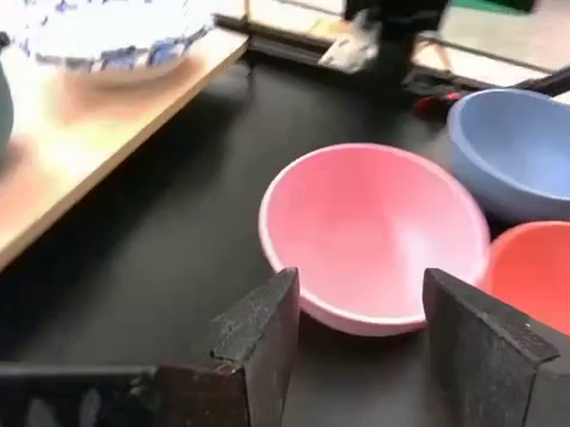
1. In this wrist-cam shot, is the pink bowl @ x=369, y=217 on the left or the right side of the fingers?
right
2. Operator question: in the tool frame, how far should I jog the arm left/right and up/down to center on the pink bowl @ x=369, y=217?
right by 2.4 centimeters, down by 5.4 centimeters
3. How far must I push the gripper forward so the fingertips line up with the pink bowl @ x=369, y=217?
20.4 centimeters
